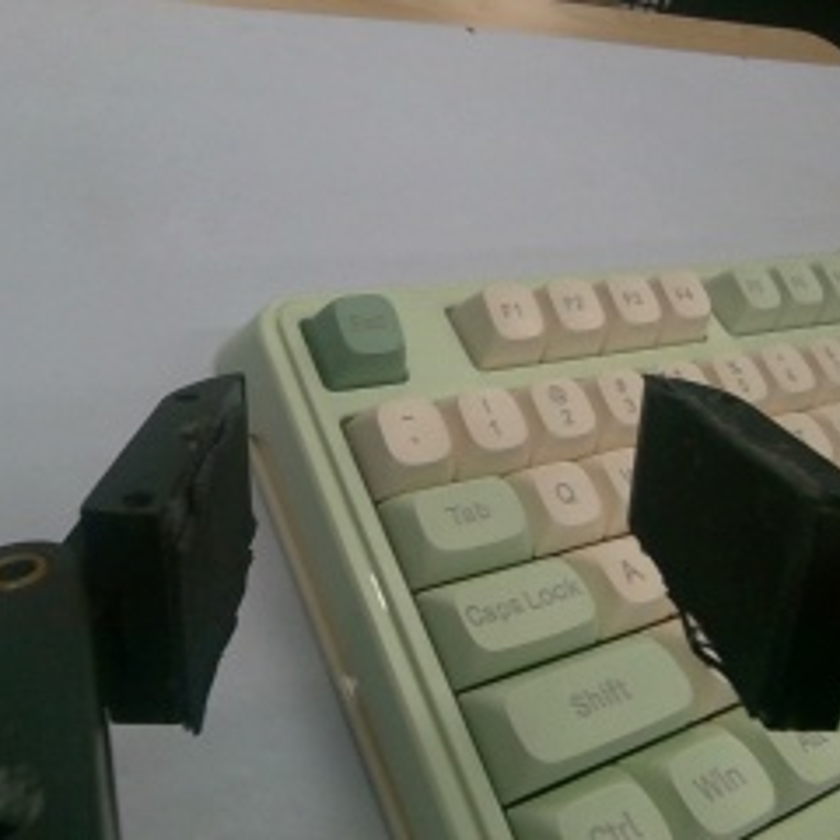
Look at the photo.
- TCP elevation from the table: 6.4cm.
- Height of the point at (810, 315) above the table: 3.2cm.
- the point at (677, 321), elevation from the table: 3.5cm.
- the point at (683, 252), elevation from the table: 0.0cm.
